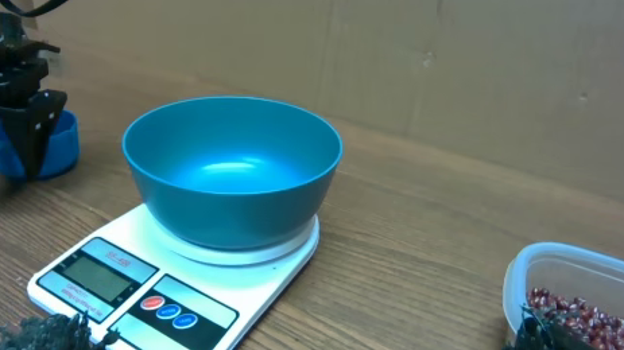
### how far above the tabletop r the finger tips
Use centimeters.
17.5 centimeters.

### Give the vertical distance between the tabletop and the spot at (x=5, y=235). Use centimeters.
0.0 centimeters.

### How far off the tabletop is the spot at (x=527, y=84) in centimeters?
11.2 centimeters.

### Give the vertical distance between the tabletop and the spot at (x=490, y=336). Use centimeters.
0.0 centimeters.

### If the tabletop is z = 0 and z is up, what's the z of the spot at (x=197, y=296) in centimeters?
2.1 centimeters.

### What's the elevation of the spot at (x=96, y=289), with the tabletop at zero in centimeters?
1.8 centimeters.

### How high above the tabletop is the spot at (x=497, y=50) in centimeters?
14.3 centimeters.

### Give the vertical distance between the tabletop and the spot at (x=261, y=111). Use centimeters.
9.6 centimeters.

